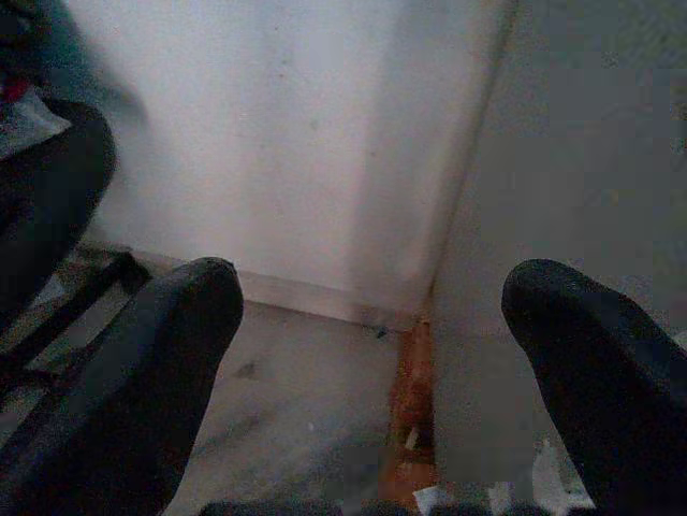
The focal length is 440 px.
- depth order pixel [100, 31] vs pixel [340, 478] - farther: pixel [340, 478]
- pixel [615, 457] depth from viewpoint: 2.7 inches
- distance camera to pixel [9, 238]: 16.7 inches
